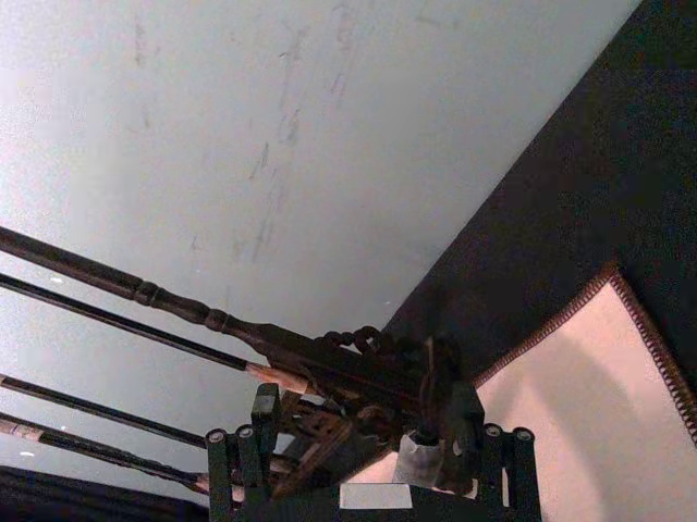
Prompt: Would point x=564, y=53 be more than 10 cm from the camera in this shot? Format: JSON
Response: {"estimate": true}

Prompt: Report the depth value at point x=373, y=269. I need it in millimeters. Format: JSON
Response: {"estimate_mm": 426}

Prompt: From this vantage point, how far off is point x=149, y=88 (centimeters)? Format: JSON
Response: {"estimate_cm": 32.4}

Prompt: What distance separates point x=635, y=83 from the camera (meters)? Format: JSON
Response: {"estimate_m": 0.230}

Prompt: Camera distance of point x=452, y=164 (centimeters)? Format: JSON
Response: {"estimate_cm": 34.1}

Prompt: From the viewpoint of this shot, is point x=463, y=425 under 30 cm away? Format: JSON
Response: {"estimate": true}

